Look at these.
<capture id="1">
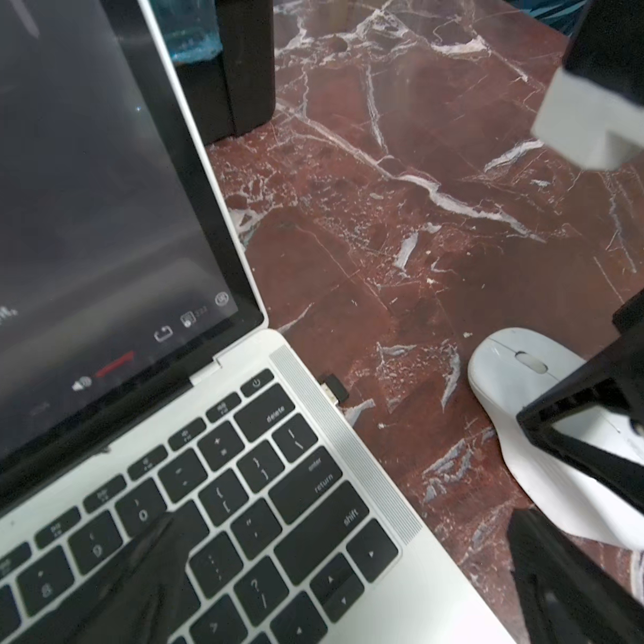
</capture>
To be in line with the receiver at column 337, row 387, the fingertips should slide 0.005 meters left.
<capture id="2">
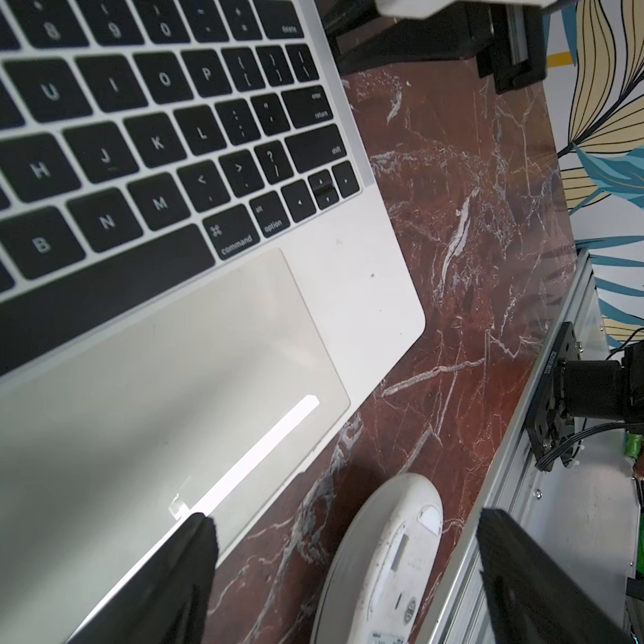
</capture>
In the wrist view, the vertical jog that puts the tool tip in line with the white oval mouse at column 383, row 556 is 0.072 meters down.
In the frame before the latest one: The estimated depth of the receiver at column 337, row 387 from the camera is 0.188 meters.
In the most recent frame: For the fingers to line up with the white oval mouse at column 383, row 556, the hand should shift 0.016 meters right.
